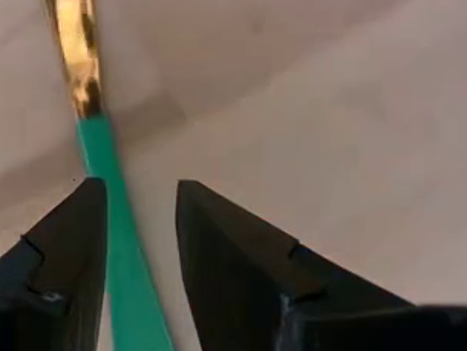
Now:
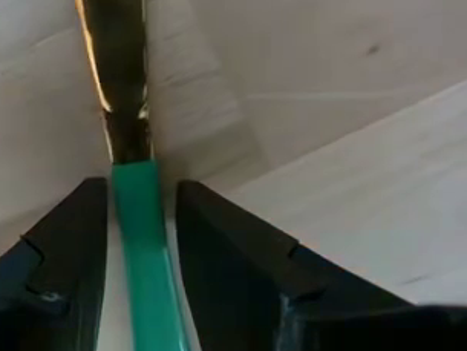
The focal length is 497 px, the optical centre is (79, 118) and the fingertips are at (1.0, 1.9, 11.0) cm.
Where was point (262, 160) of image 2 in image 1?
[184, 121]
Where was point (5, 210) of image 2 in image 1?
out of view
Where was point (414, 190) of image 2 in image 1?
[294, 135]
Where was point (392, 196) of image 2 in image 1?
[279, 141]
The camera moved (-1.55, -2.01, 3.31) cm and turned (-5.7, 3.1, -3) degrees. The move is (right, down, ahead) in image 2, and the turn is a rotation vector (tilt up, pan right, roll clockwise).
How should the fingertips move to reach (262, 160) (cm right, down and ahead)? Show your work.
Match in image 1: (184, 121)
Lens distortion: small
Corrected for the turn = (184, 121) rotated by (5.7, -3.1, 3) degrees = (158, 76)
Disparity in x = 158 - 262 = -104 px
Pixels from centre = 158 - 79 = 79 px
Depth = (focal length * move right - pixels from centre * move ahead) / disparity = (497 * (-1.55) - 79 * 3.31) / (-104) = (-770.35 - 261.49) / (-104) = -1031.84 / (-104) = 9.9 cm
Right of the camera = (x - centre x) * depth / focal length = (262 - 79) * 9.9 / 497 = 3.6 cm
Down from the camera = (y - centre y) * depth / focal length = (160 - 118) * 9.9 / 497 = 0.8 cm
From the fingertips = (right, down, depth) - fingertips = (3.6, 0.8, 9.9) - (1.0, 1.9, 11.0) = (2.6, -1.1, -1.1) cm
Between the fingers? maybe
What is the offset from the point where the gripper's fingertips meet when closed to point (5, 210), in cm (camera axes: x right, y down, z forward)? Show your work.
Match in image 1: out of view, so can't triangulate
Depth ~ 10.1 cm
Right of the camera = (x - centre x) * depth / focal length = (5 - 79) * 10.1 / 497 = -1.5 cm
Down from the camera = (y - centre y) * depth / focal length = (210 - 118) * 10.1 / 497 = 1.9 cm
From the fingertips = (right, down, depth) - fingertips = (-1.5, 1.9, 10.1) - (1.0, 1.9, 11.0) = (-2.5, 0.0, -0.9) cm
Between the fingers? maybe
